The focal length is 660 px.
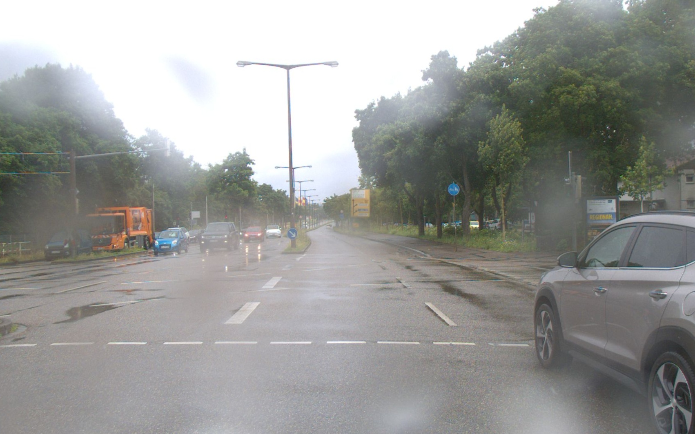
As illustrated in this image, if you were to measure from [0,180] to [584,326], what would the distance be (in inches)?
2767

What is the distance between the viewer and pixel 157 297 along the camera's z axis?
13.1 metres

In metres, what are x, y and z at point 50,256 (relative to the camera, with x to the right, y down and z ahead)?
(-17.84, 2.25, 39.53)

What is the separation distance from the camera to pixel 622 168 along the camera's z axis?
39.2 m

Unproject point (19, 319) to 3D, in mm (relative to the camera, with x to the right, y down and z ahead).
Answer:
(-5356, 1599, 10763)

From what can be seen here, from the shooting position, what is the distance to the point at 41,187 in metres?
66.6

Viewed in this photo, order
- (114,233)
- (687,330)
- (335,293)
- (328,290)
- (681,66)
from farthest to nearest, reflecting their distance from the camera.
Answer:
(114,233), (681,66), (328,290), (335,293), (687,330)

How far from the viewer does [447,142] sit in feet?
136

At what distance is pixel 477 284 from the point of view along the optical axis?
15747 millimetres

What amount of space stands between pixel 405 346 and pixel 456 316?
9.01ft

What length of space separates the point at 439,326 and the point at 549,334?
268cm

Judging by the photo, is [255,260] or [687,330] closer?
[687,330]

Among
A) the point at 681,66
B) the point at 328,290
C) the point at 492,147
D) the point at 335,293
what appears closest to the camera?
the point at 335,293

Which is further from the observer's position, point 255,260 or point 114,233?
point 114,233

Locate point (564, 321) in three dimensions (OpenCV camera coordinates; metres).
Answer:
(2.26, 1.04, 6.86)

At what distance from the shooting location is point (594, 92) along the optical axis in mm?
38538

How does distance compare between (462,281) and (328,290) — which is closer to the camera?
(328,290)

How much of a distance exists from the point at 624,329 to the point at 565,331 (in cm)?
144

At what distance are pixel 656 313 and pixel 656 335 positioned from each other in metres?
0.16

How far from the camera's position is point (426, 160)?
142 ft

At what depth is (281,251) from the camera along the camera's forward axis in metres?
36.1

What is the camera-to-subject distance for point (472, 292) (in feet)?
46.4

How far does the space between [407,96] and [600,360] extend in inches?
1978
